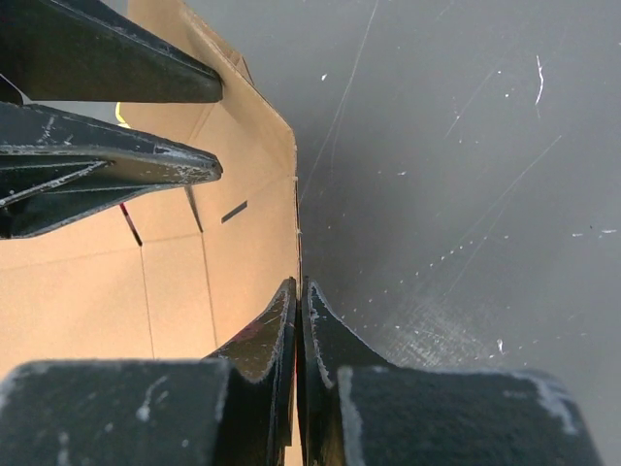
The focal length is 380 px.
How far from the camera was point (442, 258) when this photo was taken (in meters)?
0.315

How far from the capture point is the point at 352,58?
0.339 meters

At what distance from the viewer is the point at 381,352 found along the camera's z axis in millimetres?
319

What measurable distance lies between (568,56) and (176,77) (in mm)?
321

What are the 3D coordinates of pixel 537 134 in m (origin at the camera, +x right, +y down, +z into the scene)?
(0.185, -0.083, 0.307)

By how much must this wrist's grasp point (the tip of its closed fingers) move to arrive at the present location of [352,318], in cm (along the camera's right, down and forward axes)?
(4.0, 5.0, 17.6)

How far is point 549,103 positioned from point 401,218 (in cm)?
15.2

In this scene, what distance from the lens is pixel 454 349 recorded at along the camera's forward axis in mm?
309

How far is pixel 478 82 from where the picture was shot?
1.043 feet

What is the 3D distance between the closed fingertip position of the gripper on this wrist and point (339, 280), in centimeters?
18.4

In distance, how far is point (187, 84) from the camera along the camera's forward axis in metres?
0.145

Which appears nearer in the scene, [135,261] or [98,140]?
[98,140]

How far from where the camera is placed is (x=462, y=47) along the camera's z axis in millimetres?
322

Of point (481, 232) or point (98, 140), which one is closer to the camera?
point (98, 140)

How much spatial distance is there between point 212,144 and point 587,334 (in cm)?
31.1

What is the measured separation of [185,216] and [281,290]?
0.741 feet

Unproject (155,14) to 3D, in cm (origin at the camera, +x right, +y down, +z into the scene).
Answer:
(-7.3, -10.4, 17.6)

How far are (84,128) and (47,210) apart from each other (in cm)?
5.2

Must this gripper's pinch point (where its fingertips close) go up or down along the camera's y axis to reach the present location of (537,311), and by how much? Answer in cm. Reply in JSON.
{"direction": "down", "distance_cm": 3.9}

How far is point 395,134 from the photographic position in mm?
328

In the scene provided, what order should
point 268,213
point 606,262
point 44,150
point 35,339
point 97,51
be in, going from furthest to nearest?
point 35,339
point 606,262
point 268,213
point 97,51
point 44,150

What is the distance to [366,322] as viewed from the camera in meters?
0.323

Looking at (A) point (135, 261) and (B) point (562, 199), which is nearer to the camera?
(B) point (562, 199)

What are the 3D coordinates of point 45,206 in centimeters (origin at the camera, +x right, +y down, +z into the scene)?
(-9.7, -1.1, 13.7)

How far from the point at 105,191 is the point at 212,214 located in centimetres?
15.5

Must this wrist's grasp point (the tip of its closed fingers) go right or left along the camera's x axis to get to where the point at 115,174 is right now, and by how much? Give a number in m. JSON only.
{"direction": "left", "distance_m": 0.061}

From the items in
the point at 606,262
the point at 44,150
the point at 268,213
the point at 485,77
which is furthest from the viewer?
the point at 485,77
